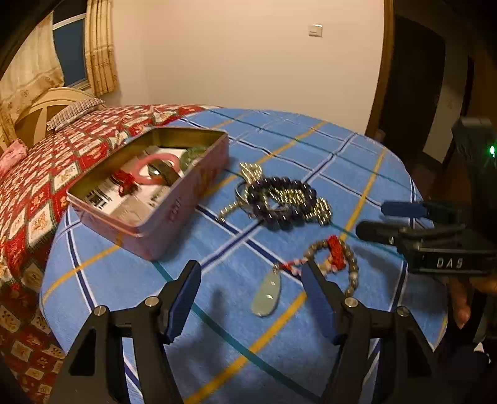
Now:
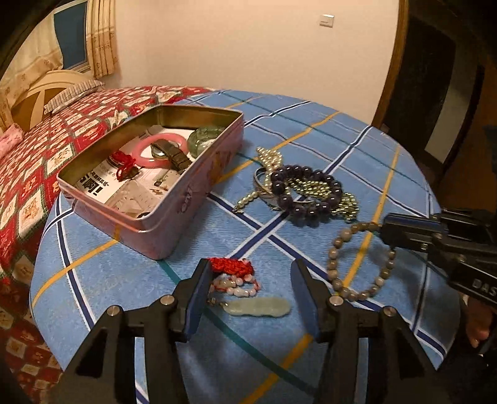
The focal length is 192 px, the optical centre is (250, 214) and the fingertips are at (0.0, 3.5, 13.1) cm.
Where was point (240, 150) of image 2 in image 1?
[226, 166]
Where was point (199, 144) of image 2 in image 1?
[190, 163]
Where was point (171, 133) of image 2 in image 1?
[166, 153]
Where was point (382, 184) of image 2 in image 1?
[362, 188]
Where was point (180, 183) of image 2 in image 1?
[169, 197]
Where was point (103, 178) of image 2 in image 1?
[107, 194]
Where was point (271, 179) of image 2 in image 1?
[248, 190]
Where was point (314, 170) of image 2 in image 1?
[292, 180]
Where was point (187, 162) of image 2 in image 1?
[178, 179]
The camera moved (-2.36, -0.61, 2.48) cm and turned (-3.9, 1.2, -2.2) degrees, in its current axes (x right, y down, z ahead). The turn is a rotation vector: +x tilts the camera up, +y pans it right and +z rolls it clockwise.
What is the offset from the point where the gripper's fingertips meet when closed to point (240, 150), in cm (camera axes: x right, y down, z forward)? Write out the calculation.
Same point in image 1: (226, 166)
Lens distortion: small
Without the rotation = (226, 166) rotated by (3.9, -1.2, 2.2) degrees = (224, 151)
Disparity in x = 224 - 240 = -16 px
Pixels from centre = 224 - 250 = -26 px
Depth = (focal length * move right - pixels from centre * move ahead) / disparity = (192 * (-2.36) - (-26) * 2.48) / (-16) = (-453.12 - (-64.48)) / (-16) = -388.64 / (-16) = 24.3 cm
Right of the camera ≈ -1.3 cm
Down from the camera ≈ -8.4 cm
From the fingertips = (right, down, depth) - fingertips = (-1.3, -8.4, 24.3) - (0.0, 3.5, 13.1) = (-1.3, -11.9, 11.2) cm
Between the fingers? no
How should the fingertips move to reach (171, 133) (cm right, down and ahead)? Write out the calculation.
Same point in image 1: (166, 153)
Lens distortion: too large to triangulate
Estimated depth ≈ 24.1 cm
Right of the camera ≈ -11.4 cm
Down from the camera ≈ -11.6 cm
From the fingertips = (right, down, depth) - fingertips = (-11.4, -11.6, 24.1) - (0.0, 3.5, 13.1) = (-11.4, -15.1, 11.0) cm
Between the fingers? no
